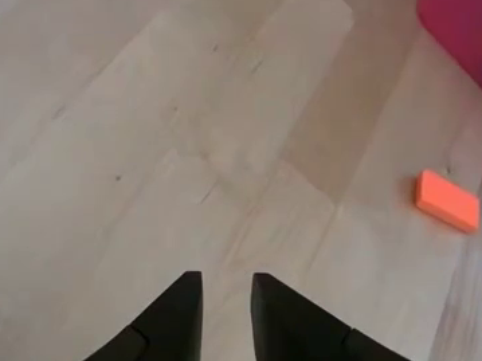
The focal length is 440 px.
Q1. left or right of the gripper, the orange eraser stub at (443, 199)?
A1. Right, no doubt.

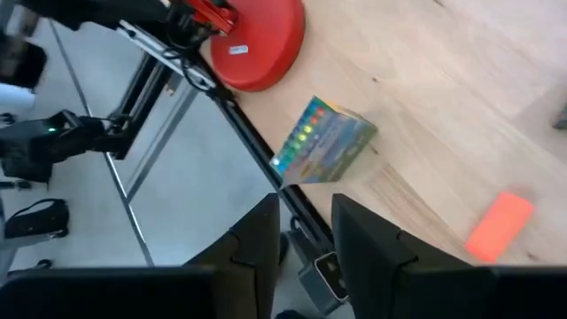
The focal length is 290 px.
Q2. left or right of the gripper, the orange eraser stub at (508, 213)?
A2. Right, no doubt.

